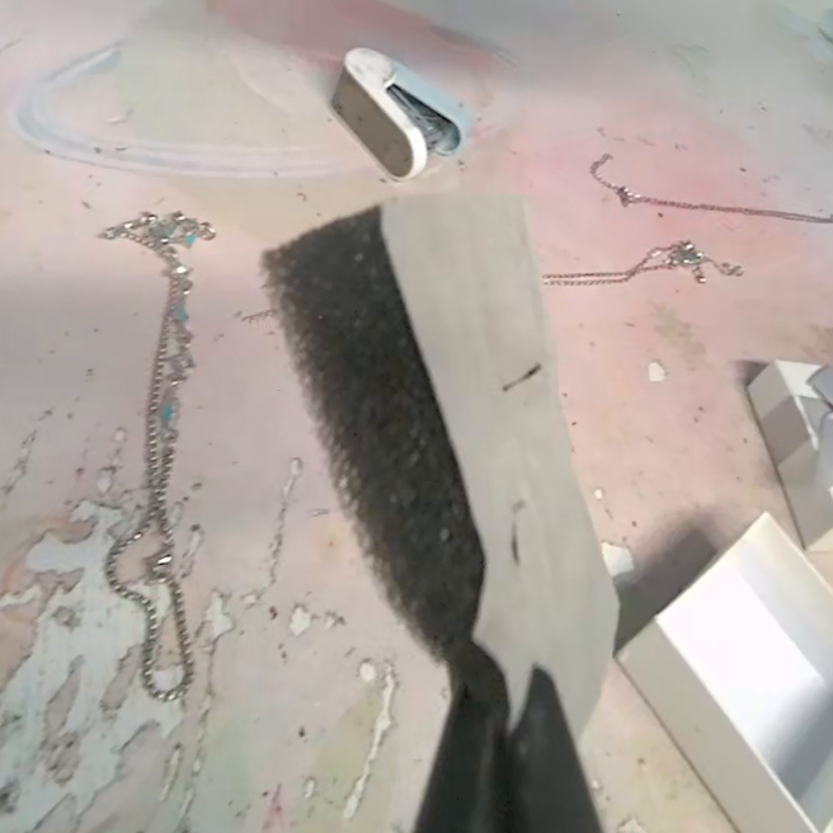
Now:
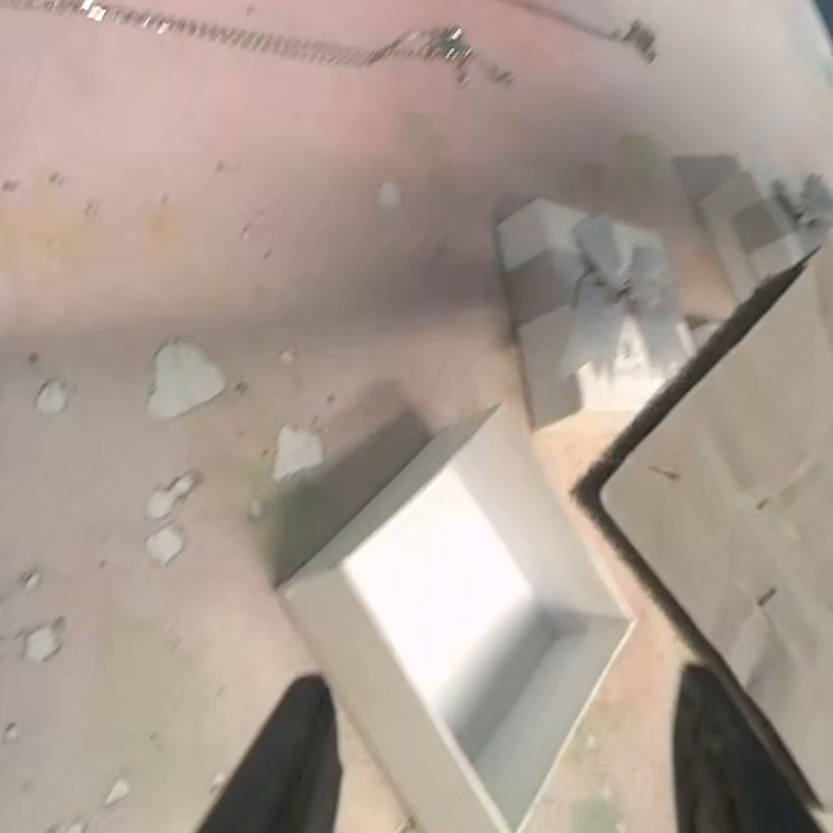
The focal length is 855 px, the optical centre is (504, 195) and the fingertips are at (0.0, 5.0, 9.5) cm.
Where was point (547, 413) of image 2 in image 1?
[813, 530]
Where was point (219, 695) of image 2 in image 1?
[586, 725]
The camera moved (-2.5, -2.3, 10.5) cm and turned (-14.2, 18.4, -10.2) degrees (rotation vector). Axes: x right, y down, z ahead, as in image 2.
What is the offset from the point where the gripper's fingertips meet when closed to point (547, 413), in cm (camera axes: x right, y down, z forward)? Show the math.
Same point in image 1: (813, 530)
Lens distortion: small, but non-square pixels can throw off triangulation
Depth by eye ≈ 29.4 cm
Right of the camera ≈ 1.5 cm
Down from the camera ≈ 7.0 cm
Offset = (right, down, depth) - fingertips = (1.5, 7.0, 29.4) - (0.0, 5.0, 9.5) = (1.5, 2.0, 19.9) cm
Between the fingers? no
